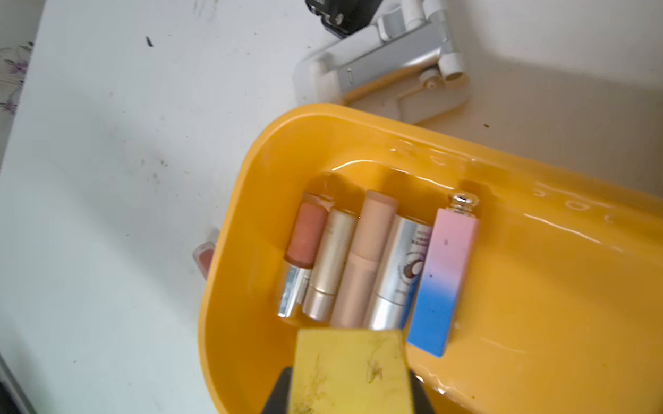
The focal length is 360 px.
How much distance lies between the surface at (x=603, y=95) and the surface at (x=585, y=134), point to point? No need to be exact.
2 centimetres
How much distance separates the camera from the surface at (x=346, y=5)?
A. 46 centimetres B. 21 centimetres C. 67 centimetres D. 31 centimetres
B. 21 centimetres
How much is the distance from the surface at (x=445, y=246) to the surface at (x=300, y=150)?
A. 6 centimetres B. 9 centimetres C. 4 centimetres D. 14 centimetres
B. 9 centimetres
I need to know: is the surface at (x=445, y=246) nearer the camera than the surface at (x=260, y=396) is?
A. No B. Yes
B. Yes
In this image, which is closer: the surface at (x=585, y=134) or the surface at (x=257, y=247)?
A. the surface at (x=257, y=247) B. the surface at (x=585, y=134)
B. the surface at (x=585, y=134)
